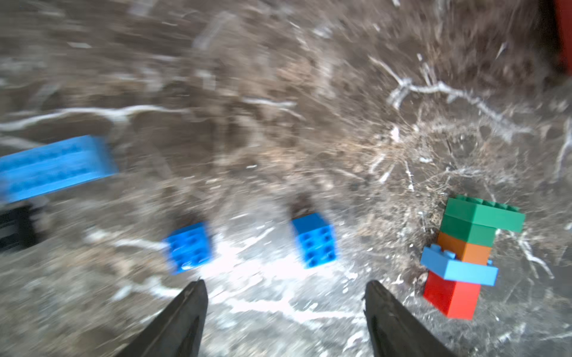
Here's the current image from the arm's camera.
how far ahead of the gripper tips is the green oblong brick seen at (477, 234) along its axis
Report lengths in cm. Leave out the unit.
9.6
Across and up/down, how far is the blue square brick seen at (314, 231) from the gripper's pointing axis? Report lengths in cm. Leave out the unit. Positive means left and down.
[-2.7, 2.7]
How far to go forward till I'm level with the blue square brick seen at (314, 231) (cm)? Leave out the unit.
7.1
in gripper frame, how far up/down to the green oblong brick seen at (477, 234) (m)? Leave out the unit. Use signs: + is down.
0.052
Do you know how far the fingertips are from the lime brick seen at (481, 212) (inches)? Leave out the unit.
9.0
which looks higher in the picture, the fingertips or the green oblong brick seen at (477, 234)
The green oblong brick seen at (477, 234).
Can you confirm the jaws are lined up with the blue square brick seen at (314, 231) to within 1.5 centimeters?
Nope.
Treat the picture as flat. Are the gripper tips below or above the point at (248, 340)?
Above.
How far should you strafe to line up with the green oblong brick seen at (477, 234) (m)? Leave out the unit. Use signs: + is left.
-0.199
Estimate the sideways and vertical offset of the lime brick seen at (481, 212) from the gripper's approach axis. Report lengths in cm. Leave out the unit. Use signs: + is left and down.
[-20.1, 3.2]
